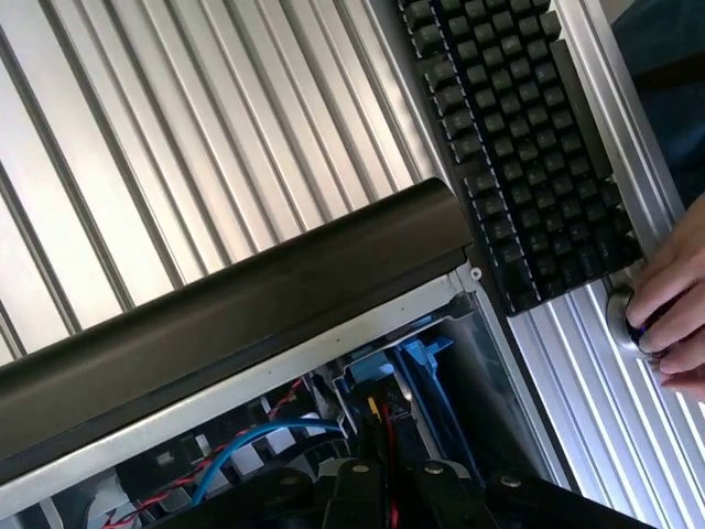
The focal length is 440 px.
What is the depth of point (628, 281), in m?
0.38
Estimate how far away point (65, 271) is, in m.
0.31
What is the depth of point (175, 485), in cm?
22.0
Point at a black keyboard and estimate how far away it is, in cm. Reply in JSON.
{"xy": [518, 127], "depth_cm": 32.7}
